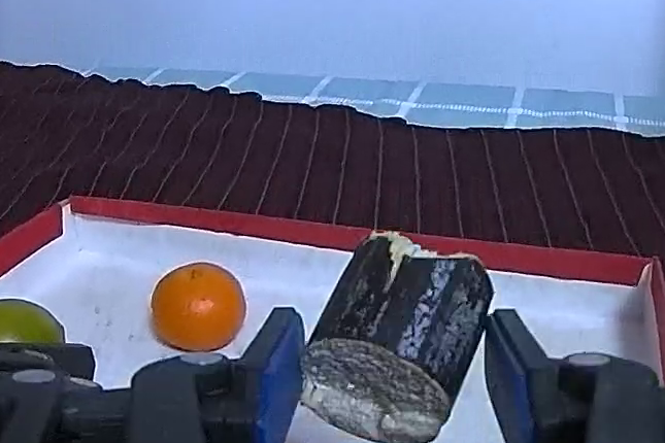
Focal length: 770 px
Would a camera move just long enough to touch the dark sugarcane segment be too short to touch the green fruit @ x=10, y=318?
Options: no | yes
Answer: yes
If the image is rotated 180 degrees, which side of the orange @ x=200, y=304 does the dark sugarcane segment end up on: left or right?
Options: left | right
Answer: left
Suppose the dark sugarcane segment is centered in the frame; which way should the camera turn to center the green fruit @ x=10, y=318 instead, right or left?
Options: right | left
Answer: left
Which vertical line of a 3x3 composition grid lies closer to the orange @ x=200, y=304: left or right?
Options: right | left
Answer: left
Under the convention that brightness falls off with distance from the lens in a depth image, which object shows up more dimly, the dark sugarcane segment or the orange @ x=200, y=304?
Options: the dark sugarcane segment | the orange
Answer: the orange
